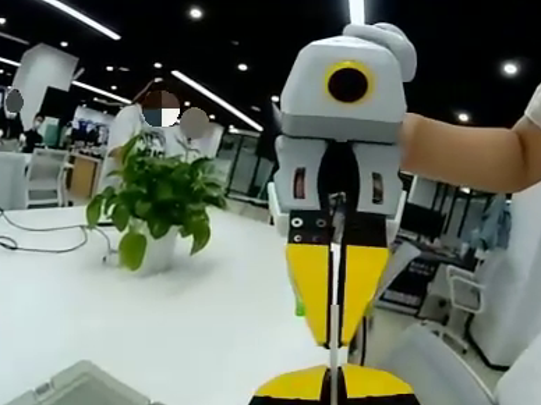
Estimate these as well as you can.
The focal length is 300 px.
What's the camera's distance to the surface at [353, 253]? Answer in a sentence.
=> From the lens, the surface at [353, 253] is about 132 mm away.
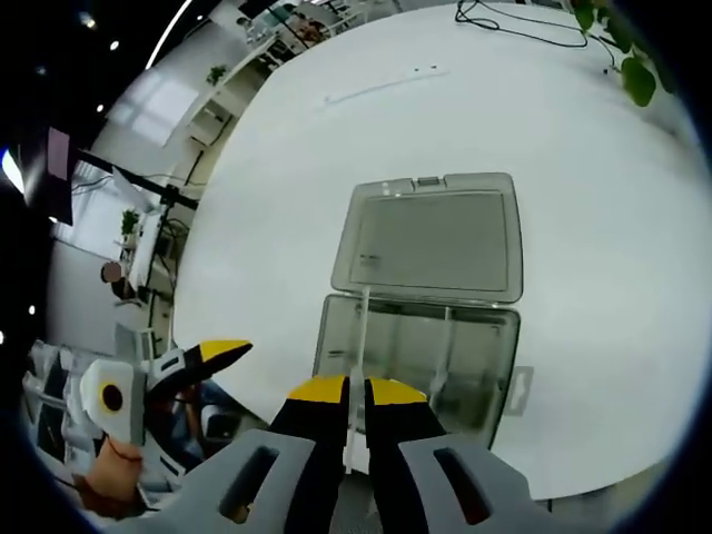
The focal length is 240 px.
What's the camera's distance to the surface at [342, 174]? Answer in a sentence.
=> From the lens, the surface at [342, 174] is about 302 mm away.
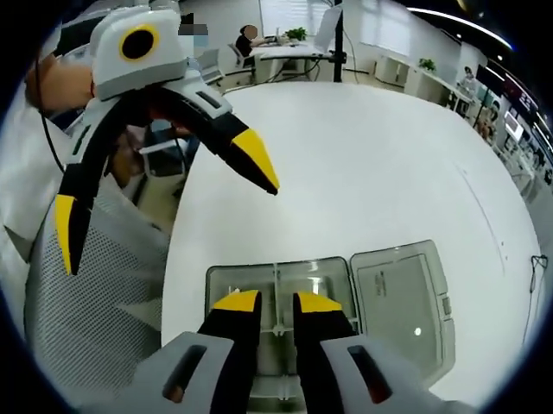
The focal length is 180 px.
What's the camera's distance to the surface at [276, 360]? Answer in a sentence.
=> From the lens, the surface at [276, 360] is about 126 mm away.
